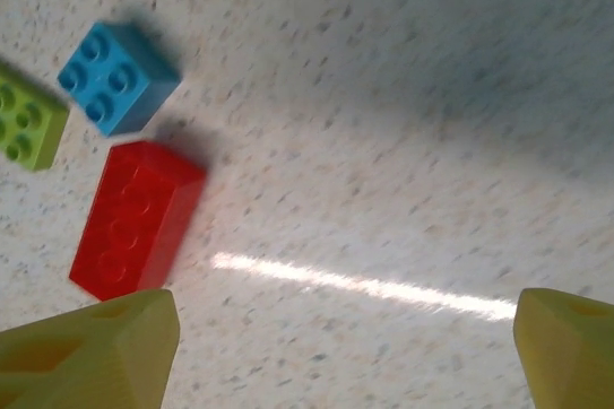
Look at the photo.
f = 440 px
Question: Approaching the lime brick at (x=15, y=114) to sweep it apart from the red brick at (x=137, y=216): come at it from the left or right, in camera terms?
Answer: Right

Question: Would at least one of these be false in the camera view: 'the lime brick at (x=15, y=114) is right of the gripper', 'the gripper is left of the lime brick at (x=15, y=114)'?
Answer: Yes

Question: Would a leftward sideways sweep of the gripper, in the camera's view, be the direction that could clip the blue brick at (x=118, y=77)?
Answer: Yes

